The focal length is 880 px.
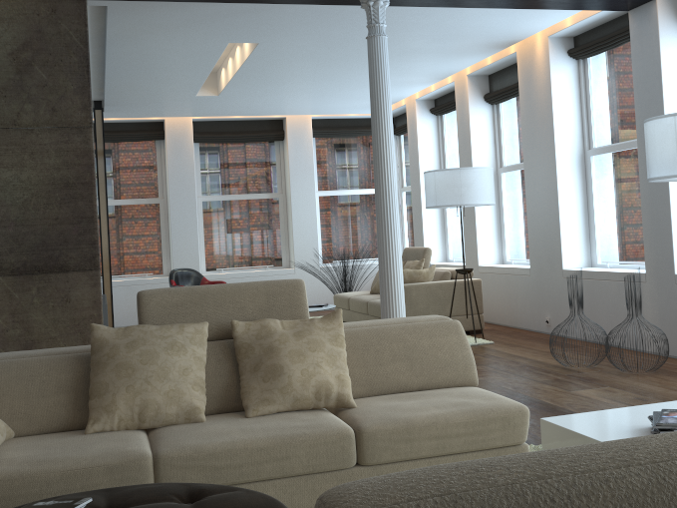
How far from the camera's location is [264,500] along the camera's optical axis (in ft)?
8.91

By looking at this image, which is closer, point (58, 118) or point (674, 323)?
point (58, 118)

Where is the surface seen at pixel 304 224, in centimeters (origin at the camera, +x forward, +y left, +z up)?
(1359, 52, 46)

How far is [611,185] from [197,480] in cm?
606

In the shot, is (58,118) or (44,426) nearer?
(44,426)

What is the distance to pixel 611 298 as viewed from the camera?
790cm

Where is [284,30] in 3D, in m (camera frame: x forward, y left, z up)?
(7.84, 0.48, 2.00)

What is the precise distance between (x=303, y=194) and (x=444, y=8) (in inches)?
256

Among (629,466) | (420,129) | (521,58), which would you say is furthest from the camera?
(420,129)

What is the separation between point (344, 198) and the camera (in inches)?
555

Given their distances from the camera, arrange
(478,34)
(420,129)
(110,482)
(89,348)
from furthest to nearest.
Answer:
(420,129), (478,34), (89,348), (110,482)

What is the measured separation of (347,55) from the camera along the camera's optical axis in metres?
9.07

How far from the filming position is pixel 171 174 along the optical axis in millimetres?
13072

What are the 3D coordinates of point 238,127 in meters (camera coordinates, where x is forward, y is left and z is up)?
(13.58, 1.53, 1.95)

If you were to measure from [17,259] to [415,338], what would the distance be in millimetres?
3186

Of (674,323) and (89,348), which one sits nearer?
(89,348)

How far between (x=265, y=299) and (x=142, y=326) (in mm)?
592

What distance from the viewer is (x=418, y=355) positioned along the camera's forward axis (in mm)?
4232

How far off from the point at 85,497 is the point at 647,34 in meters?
5.96

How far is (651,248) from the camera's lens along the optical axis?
23.8 feet

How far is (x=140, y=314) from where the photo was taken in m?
4.06

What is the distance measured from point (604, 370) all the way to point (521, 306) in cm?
296

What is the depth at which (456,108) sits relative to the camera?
11024 millimetres
